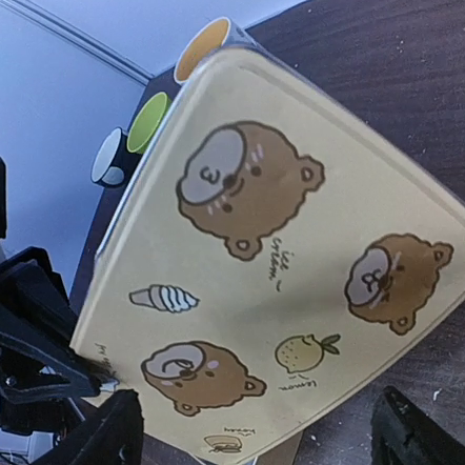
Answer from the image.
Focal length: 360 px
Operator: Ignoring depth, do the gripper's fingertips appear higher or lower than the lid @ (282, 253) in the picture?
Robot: Lower
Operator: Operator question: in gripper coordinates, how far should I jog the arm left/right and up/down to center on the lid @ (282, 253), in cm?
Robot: 0.8 cm to the right and 3.5 cm up
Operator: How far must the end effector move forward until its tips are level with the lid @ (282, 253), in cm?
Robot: About 3.1 cm
